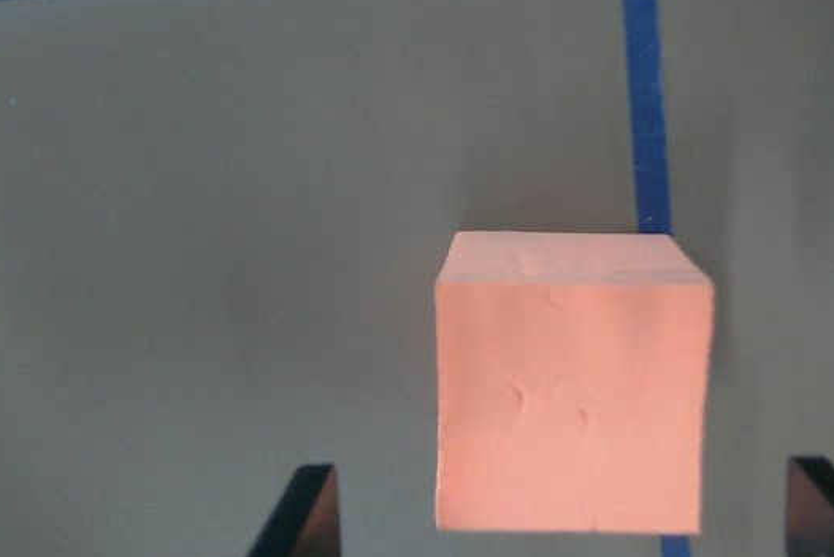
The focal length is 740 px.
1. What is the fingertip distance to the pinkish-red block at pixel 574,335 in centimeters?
3.1
